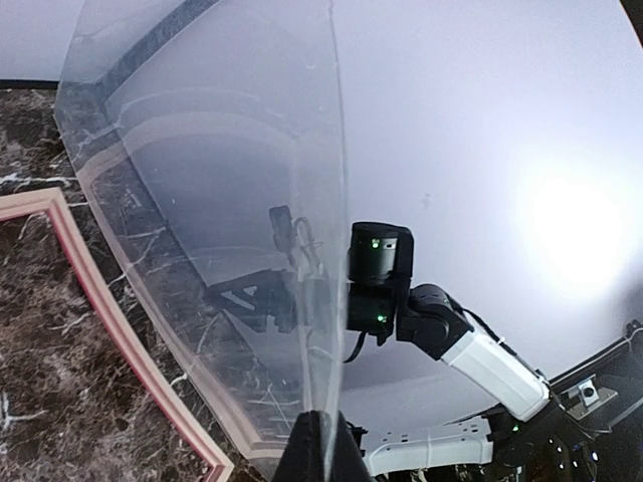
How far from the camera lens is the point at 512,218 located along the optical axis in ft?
1.730

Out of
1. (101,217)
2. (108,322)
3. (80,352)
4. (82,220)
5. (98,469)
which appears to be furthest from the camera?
(101,217)

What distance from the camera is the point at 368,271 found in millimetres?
364

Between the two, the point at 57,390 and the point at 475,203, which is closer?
the point at 57,390

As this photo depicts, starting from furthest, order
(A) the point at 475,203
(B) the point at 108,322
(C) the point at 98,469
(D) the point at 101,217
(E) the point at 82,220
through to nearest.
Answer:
(A) the point at 475,203 → (D) the point at 101,217 → (E) the point at 82,220 → (B) the point at 108,322 → (C) the point at 98,469

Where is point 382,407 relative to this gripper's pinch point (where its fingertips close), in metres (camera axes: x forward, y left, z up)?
(0.582, -0.147, -0.300)

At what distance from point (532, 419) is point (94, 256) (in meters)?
0.615

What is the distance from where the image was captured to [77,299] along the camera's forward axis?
0.335 m

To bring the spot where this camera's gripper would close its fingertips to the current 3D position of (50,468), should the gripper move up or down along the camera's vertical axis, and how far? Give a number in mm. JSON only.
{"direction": "down", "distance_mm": 157}

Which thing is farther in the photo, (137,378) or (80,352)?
(137,378)

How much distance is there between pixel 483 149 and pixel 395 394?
506mm

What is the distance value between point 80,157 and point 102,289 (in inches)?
8.25

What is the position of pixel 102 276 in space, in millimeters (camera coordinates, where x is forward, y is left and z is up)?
(386, 270, -44)

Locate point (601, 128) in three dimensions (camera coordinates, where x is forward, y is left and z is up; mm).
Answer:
(450, -525, 208)

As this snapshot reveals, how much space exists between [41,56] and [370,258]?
552 mm

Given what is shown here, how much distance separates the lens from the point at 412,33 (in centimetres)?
47.0

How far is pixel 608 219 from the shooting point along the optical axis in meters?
0.491

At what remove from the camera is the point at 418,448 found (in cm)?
41.2

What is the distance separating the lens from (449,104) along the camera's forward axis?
19.46 inches

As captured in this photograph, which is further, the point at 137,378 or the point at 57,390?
the point at 137,378

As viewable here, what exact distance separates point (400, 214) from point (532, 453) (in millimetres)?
432

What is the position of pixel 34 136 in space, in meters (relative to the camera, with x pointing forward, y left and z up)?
(0.349, 0.381, 0.146)

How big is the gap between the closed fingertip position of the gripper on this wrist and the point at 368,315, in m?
0.286

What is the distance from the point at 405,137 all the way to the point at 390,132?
2.6 centimetres

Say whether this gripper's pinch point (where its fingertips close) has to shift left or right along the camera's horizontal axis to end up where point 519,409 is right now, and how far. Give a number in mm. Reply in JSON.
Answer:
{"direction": "right", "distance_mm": 268}

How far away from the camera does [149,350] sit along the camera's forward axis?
1.310 feet

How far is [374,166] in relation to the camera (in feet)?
1.778
